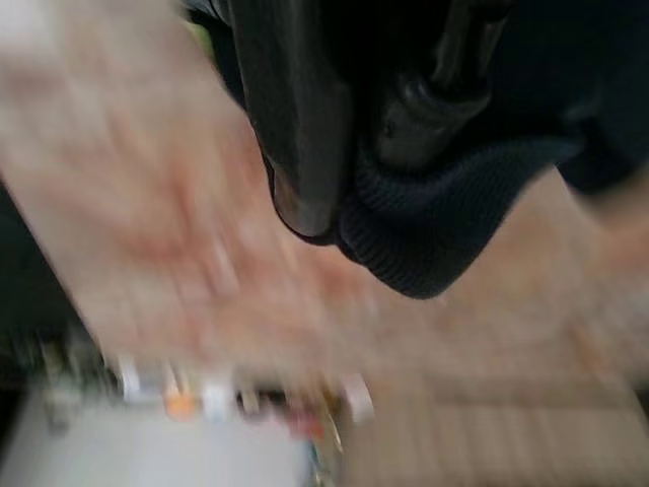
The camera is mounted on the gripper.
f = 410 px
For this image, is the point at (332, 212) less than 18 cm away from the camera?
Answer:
Yes
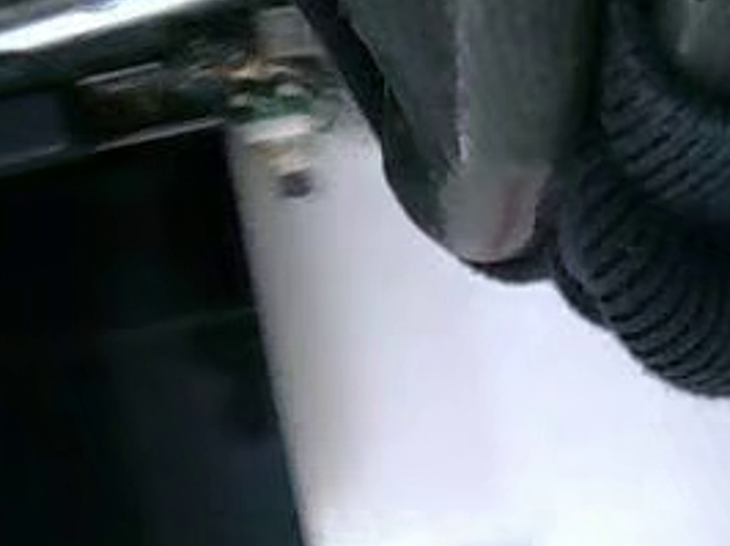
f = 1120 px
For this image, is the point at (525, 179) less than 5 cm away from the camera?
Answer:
No
